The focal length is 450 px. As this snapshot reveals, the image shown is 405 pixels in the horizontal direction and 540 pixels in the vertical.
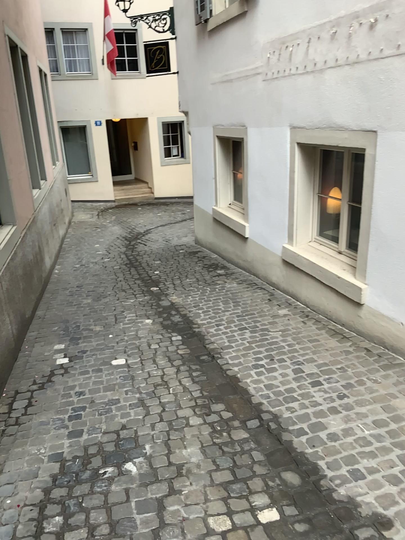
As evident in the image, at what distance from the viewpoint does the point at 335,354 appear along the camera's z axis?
3387 mm

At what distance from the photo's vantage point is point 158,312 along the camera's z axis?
4605 millimetres

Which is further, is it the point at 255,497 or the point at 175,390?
the point at 175,390

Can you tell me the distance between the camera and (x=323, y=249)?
4.43m

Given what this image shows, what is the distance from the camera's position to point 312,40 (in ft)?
12.7

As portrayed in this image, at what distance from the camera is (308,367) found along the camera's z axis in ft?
10.6

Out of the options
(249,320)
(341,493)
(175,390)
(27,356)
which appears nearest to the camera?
(341,493)

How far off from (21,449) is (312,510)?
158cm

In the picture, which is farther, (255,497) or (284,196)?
(284,196)

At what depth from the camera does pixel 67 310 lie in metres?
4.74

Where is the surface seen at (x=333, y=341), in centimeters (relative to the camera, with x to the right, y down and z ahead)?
(105, 62, 360)

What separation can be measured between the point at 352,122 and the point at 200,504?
112 inches

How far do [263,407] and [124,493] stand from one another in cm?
103

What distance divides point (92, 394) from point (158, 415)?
567mm

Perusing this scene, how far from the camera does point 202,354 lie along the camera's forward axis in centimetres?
361

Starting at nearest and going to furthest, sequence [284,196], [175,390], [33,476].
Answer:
[33,476], [175,390], [284,196]

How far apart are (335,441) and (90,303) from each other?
320 cm

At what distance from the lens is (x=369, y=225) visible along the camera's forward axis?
11.1 feet

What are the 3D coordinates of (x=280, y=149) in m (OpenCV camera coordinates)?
(0.82, -1.18, 4.67)

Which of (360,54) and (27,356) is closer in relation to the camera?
(360,54)

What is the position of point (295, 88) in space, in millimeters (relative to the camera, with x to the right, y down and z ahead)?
(883, -1654, 4250)

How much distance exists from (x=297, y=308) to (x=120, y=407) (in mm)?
2184

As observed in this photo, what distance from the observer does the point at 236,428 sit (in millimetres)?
2602
